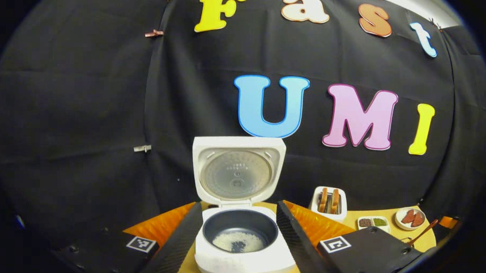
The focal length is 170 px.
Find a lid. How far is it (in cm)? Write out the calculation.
Pixel: (237, 161)
Edges: (194, 171), (280, 171)
Size in pixels = 280 − 194 = 86 px
Real size ≈ 23.9 cm
Distance = focal length × real size / size in pixels = 170 × 23.9 / 86 = 47.2 cm
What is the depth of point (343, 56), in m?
0.587
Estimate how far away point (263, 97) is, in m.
0.714
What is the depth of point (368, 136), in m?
0.579
